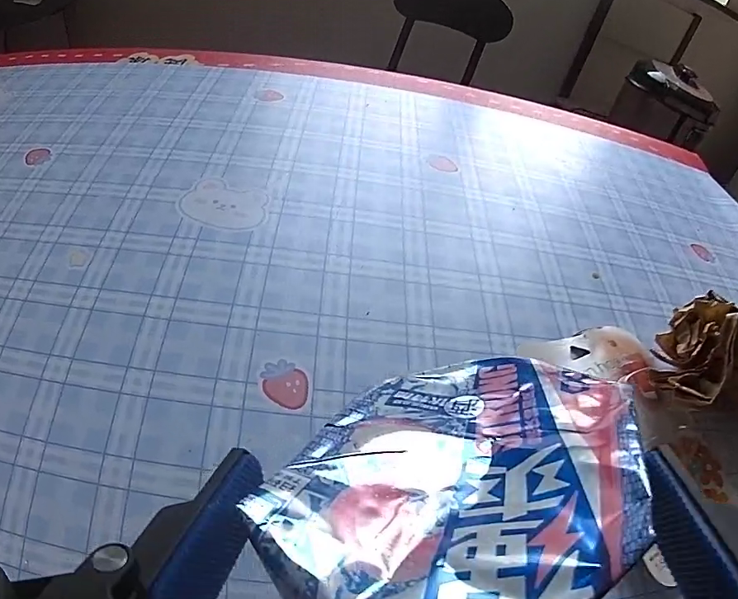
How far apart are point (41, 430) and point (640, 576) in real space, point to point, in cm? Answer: Close to 31.9 cm.
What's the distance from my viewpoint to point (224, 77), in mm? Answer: It's about 474 mm away.
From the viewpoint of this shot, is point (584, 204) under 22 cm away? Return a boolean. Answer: False
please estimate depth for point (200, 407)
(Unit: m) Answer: 0.243 m from the camera.
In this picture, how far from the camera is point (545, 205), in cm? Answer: 41.2 cm, roughly.
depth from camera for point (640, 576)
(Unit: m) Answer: Around 0.208 m.
